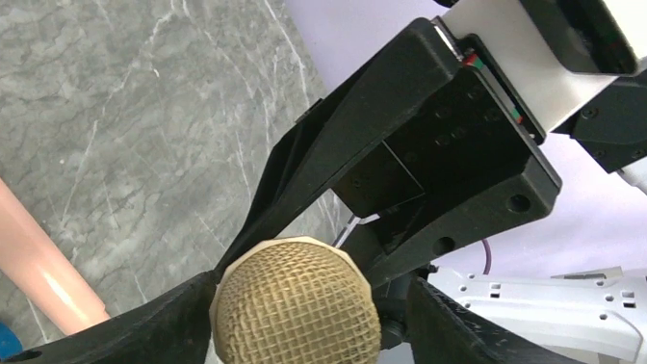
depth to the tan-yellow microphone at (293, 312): 10.5 centimeters
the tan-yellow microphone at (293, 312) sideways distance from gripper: 0.2 centimeters left
